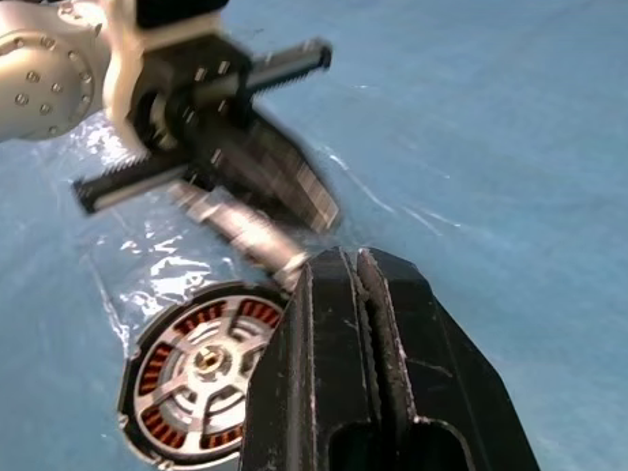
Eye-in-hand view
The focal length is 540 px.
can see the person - 0
pixel of the spoked rotor - (202, 368)
the surface at (555, 108) to the surface at (232, 311) straight line - 22.9 cm
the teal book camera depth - Not in the image
